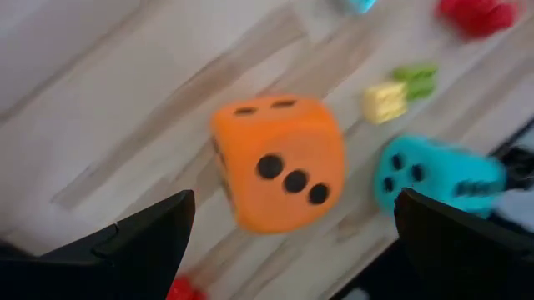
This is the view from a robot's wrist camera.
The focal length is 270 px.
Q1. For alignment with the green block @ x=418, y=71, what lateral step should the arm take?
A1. It's 12.6 centimeters right.

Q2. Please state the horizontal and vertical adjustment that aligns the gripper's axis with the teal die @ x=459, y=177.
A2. Move 15.1 centimeters right and 4.3 centimeters down.

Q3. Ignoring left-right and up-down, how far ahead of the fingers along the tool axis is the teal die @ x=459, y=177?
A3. Roughly 11.1 centimeters.

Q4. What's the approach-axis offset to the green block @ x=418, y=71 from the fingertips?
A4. 16.1 centimeters more.

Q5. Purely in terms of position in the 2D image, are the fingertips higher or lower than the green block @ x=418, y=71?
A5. The fingertips are lower in the 2D image.

